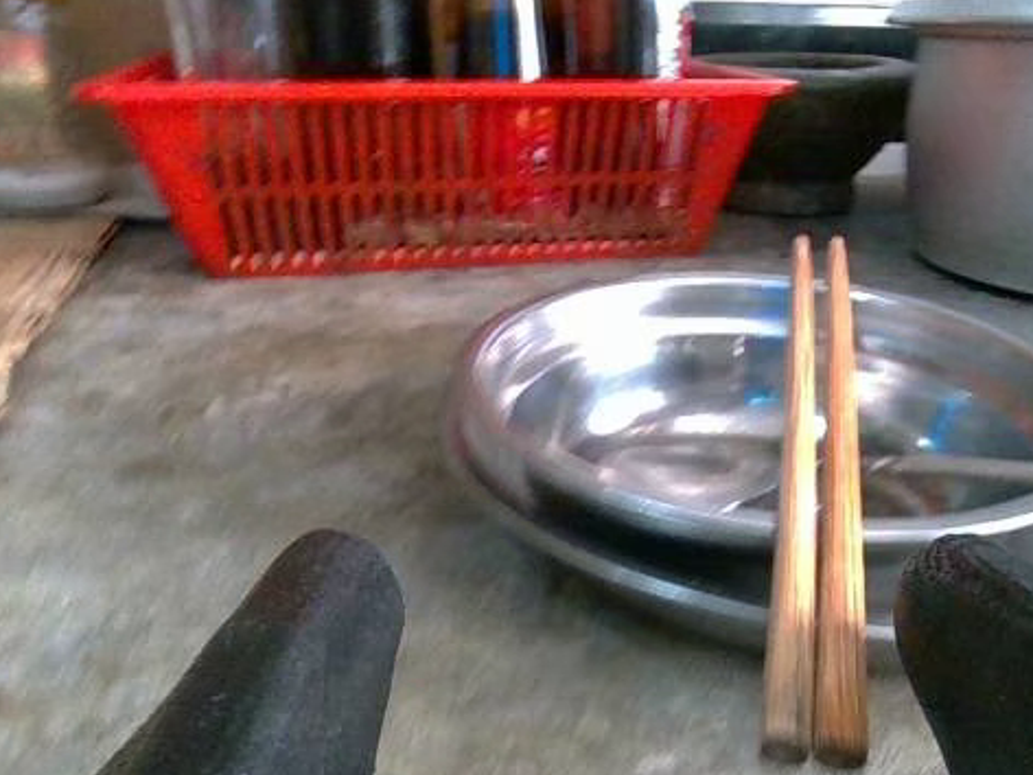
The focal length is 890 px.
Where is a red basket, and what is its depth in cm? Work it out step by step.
Pixel: (285, 176)
Edges: (147, 164), (729, 185)
Span in pixels = √((729 − 147)² + (185 − 164)²) = 582 px
Real span ≈ 26.5 cm
Depth = focal length × real span ÷ span in pixels = 890 × 26.5 ÷ 582 = 40.5 cm
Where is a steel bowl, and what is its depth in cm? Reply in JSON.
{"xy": [629, 395], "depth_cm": 25.3}
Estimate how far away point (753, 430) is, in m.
0.260
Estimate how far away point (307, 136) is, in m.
0.380
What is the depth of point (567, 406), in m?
0.244
